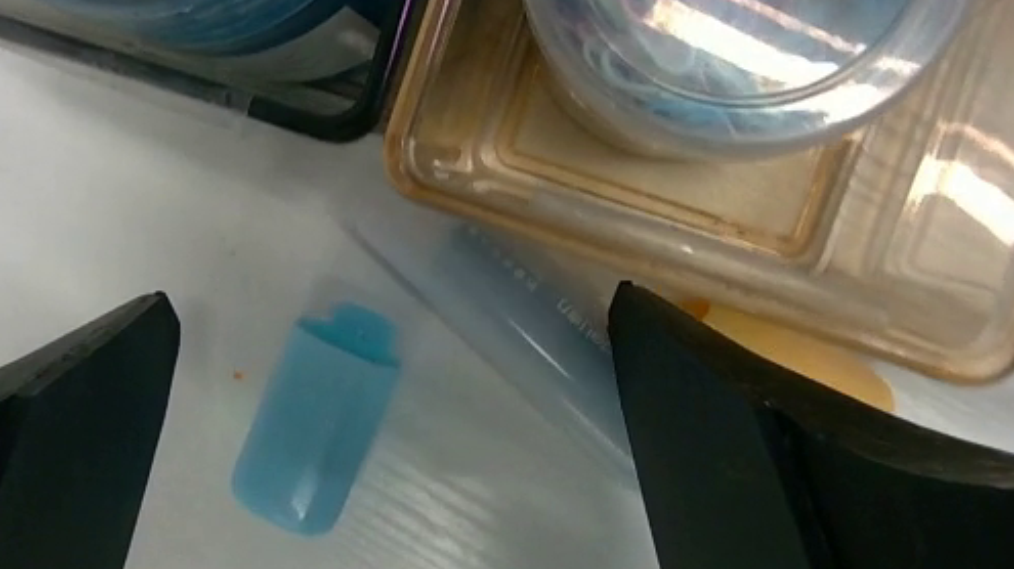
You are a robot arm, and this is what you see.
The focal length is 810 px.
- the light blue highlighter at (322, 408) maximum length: 0.046 m
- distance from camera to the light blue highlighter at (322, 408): 0.157 m
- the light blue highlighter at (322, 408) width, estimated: 0.024 m
